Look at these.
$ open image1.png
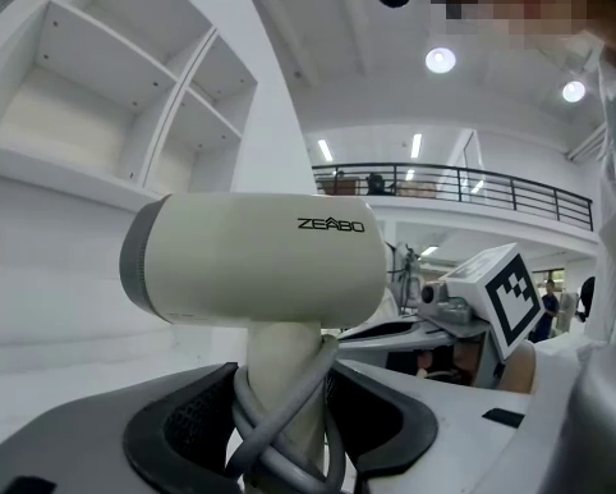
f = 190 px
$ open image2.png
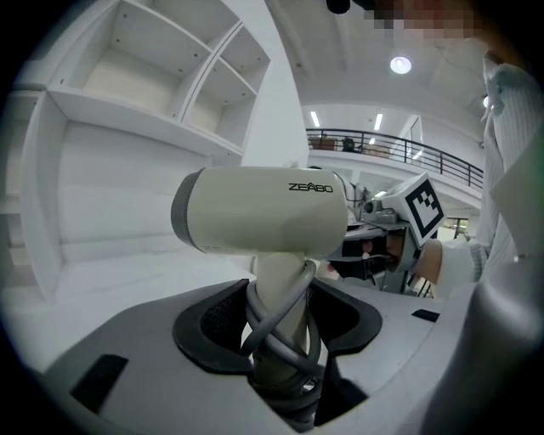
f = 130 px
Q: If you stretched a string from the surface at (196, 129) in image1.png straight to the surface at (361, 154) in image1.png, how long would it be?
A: 503.2cm.
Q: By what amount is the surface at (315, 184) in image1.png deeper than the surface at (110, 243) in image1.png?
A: 180.4cm.
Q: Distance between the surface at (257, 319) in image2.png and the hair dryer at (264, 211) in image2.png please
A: 6.9cm.
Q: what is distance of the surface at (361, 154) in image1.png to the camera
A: 484.0cm.
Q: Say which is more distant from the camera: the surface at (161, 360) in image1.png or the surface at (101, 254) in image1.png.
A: The surface at (161, 360) in image1.png.
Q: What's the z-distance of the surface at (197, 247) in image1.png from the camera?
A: 6.9cm.
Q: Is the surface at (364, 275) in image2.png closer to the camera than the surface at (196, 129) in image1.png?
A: Yep.
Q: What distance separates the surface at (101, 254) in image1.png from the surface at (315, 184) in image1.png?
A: 208.5cm.
